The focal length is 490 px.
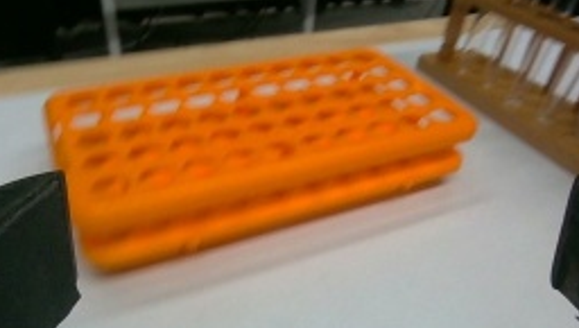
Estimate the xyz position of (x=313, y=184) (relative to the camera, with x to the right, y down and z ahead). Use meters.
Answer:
(0.013, 0.011, 0.277)

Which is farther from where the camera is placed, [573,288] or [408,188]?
[408,188]

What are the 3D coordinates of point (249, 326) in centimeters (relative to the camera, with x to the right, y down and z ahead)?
(-1.9, 7.6, 22.8)

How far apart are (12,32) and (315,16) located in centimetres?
135.3

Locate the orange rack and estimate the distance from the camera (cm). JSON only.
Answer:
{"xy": [263, 141], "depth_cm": 27.1}

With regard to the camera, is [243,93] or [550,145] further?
[550,145]

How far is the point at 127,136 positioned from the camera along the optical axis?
27.3 cm

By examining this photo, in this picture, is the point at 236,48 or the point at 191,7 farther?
the point at 191,7

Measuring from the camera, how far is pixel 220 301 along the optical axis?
9.40 inches

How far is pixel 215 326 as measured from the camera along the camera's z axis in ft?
0.743

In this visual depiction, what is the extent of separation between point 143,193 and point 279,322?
0.089 meters

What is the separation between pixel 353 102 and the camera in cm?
31.4

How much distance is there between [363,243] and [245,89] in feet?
0.403

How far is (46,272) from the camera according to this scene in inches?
3.05

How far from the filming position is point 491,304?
25.2cm

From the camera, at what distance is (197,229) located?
249 mm

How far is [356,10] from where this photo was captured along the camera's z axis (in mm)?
2539

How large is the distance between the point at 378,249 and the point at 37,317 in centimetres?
22.3
